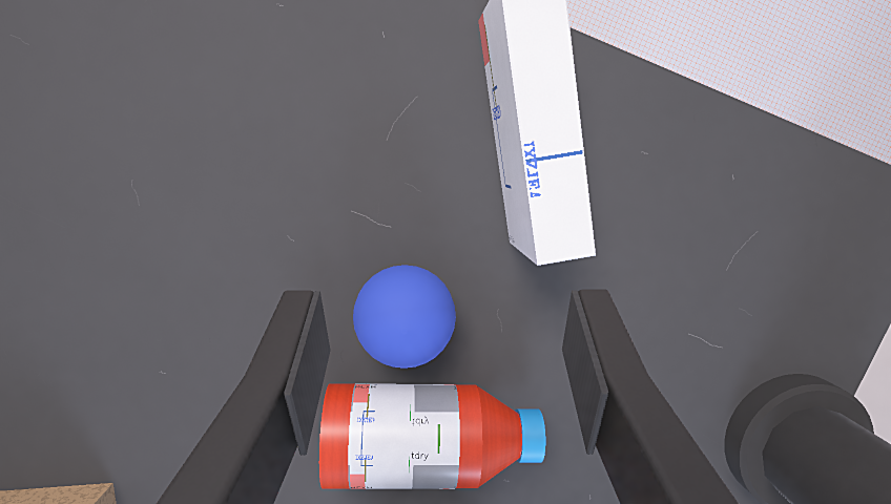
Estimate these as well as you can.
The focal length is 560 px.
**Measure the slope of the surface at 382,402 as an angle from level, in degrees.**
64°.

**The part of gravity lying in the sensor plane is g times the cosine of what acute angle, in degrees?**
80°.

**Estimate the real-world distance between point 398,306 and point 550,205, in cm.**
9.1cm.

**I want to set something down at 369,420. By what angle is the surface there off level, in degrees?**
43°.

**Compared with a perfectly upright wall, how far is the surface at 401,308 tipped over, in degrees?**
66°.

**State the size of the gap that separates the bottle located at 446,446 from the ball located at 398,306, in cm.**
1.4cm.

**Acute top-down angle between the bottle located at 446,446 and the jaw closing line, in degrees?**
2°.

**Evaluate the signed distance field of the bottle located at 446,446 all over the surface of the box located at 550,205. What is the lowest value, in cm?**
8.4cm.

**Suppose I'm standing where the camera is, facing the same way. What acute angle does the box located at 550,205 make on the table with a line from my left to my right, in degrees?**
81°.

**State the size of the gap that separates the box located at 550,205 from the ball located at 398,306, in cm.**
4.5cm.

